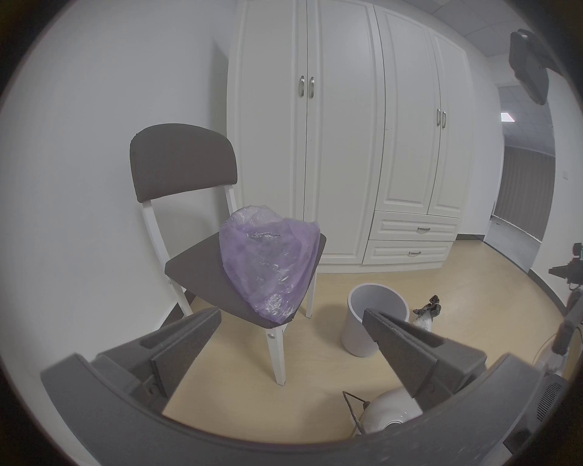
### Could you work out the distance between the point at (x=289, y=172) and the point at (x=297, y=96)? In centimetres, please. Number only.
38.1

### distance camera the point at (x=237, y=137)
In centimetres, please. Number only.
68.4

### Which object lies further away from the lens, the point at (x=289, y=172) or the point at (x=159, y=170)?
point at (x=289, y=172)

